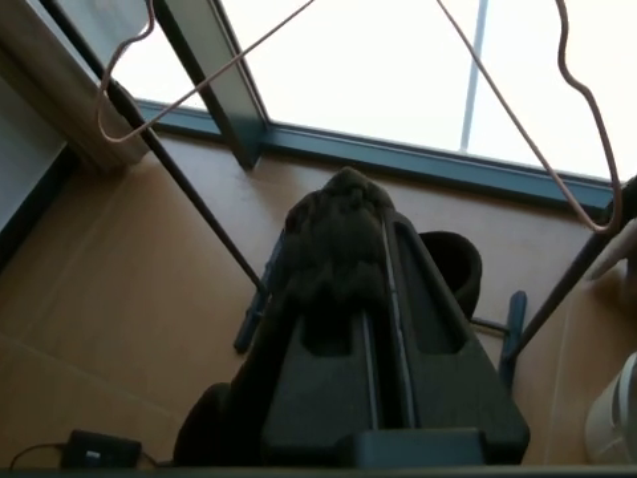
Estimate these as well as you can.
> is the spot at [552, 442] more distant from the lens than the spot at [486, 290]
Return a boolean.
false
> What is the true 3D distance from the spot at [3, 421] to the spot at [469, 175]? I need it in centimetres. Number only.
178
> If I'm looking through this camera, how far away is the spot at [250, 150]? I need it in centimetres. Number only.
169
